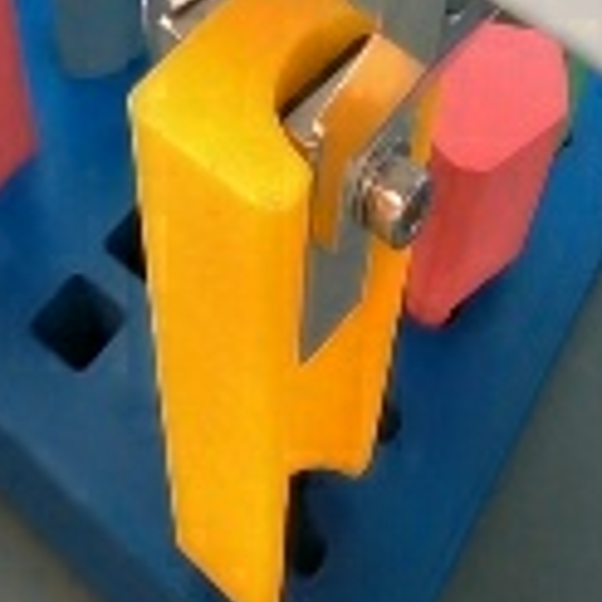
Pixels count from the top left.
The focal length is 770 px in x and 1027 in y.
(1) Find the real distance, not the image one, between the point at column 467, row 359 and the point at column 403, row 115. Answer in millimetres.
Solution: Approximately 121 mm.
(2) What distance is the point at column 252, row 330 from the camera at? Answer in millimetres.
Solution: Estimated at 127 mm.
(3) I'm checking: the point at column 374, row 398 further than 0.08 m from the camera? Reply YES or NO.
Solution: YES
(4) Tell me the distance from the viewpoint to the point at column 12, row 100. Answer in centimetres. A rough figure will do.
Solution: Roughly 25 cm from the viewpoint.
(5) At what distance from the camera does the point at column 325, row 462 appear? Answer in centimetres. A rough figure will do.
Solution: The camera is 18 cm from the point at column 325, row 462.
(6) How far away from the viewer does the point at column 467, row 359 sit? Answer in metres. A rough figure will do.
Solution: Roughly 0.23 m.
